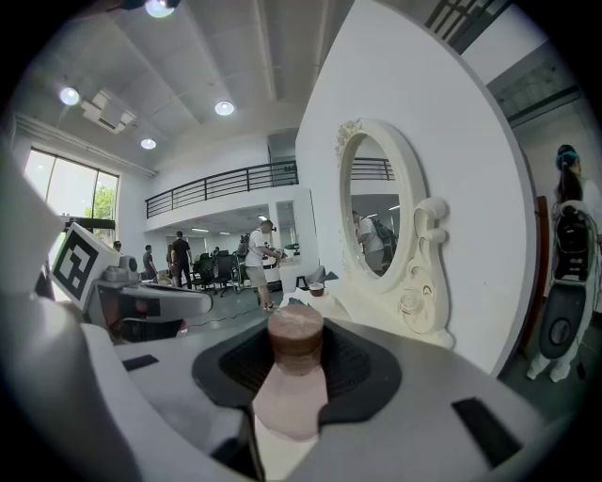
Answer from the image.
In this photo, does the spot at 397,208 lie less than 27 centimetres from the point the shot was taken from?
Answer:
no
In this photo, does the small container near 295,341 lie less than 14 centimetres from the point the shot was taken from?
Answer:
yes
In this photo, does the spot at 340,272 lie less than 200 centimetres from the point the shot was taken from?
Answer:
yes
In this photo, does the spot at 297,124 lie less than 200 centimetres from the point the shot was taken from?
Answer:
no
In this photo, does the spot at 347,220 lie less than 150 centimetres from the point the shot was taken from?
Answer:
yes
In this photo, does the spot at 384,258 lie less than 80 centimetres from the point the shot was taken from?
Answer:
yes
